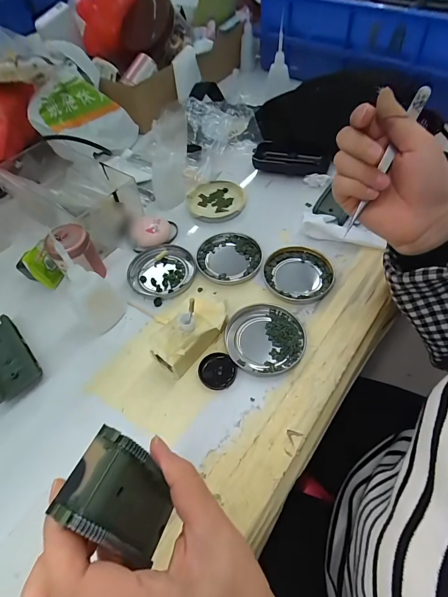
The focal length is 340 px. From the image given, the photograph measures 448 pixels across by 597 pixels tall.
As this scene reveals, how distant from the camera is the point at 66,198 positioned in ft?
1.308

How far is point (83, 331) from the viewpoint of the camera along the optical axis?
357 millimetres

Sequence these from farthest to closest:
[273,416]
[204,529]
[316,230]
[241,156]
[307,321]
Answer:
[241,156] → [316,230] → [307,321] → [273,416] → [204,529]

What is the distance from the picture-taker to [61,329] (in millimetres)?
364

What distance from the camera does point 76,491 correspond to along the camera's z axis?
0.506ft

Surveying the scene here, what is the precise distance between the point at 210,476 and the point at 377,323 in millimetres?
222

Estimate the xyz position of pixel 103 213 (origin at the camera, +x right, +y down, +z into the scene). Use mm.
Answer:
(-145, -102, 401)

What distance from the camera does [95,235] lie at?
1.381ft

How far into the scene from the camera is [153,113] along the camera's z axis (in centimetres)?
60.0

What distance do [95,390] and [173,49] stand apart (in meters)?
0.592

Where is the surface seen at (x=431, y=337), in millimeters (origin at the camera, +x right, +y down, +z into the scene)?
(203, 38, 328)

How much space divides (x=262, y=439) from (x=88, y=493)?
16.6 centimetres

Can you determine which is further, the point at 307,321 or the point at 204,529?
the point at 307,321

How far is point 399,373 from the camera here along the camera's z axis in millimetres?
1087

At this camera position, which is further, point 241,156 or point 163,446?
point 241,156

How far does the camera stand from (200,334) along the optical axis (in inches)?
12.37

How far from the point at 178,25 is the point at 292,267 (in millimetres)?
523

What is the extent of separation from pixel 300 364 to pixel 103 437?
0.203 meters

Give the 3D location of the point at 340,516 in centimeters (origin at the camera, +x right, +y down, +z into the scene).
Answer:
(13.2, 24.6, 37.8)

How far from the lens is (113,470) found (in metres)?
0.167

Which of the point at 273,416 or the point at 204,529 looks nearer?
the point at 204,529

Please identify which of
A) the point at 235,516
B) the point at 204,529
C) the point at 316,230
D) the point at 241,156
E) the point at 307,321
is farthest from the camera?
the point at 241,156

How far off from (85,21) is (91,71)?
0.164 metres
